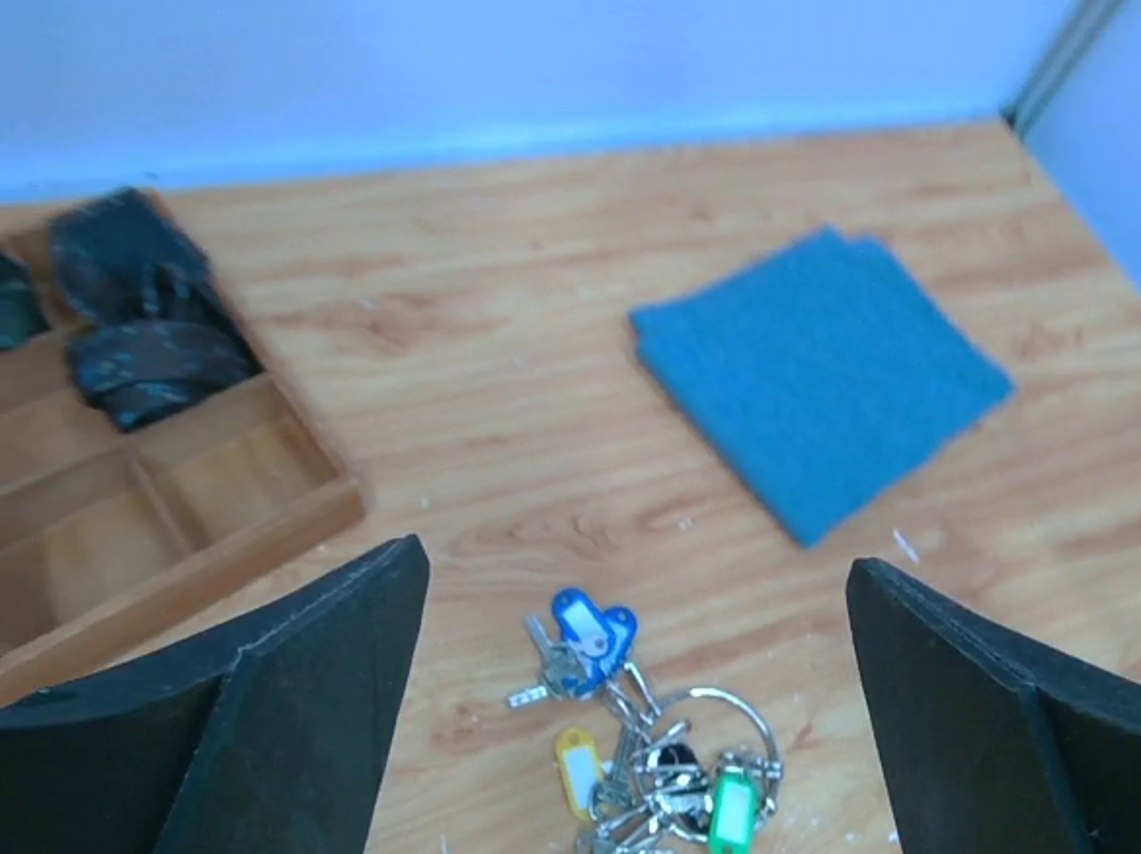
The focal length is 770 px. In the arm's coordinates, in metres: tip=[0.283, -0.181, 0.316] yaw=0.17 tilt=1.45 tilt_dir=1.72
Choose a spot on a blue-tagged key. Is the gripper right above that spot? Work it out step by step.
Blue-tagged key: pixel (599, 634)
Where the gripper would land: (525, 814)
Offset right in the image ≈ 0.032 m
Offset up in the image ≈ 0.096 m
Image right, in the arm's axes = (cos(yaw), sin(yaw)) = (cos(0.17), sin(0.17)) = (0.986, 0.169)
Image up, in the arm's axes = (-sin(yaw), cos(yaw)) = (-0.169, 0.986)
Move = offset right * image right + offset up * image up = 0.032 * (0.986, 0.169) + 0.096 * (-0.169, 0.986) = (0.015, 0.100) m
Target = tip + move = (0.283, -0.181) + (0.015, 0.100) = (0.298, -0.081) m
Distance to move = sqrt(0.015^2 + 0.100^2) = 0.101 m
Lined up (within 0.02 m)? 0.101 >= 0.02, so no
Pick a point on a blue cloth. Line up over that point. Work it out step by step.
Blue cloth: pixel (826, 379)
Where the gripper would land: (525, 814)
Offset right in the image ≈ 0.187 m
Offset up in the image ≈ 0.303 m
Image right, in the arm's axes = (cos(yaw), sin(yaw)) = (cos(0.17), sin(0.17)) = (0.986, 0.169)
Image up, in the arm's axes = (-sin(yaw), cos(yaw)) = (-0.169, 0.986)
Move = offset right * image right + offset up * image up = 0.187 * (0.986, 0.169) + 0.303 * (-0.169, 0.986) = (0.133, 0.330) m
Target = tip + move = (0.283, -0.181) + (0.133, 0.330) = (0.416, 0.149) m
Distance to move = sqrt(0.133^2 + 0.330^2) = 0.356 m
Lined up to begin with (within 0.02 m)? 0.356 >= 0.02, so no
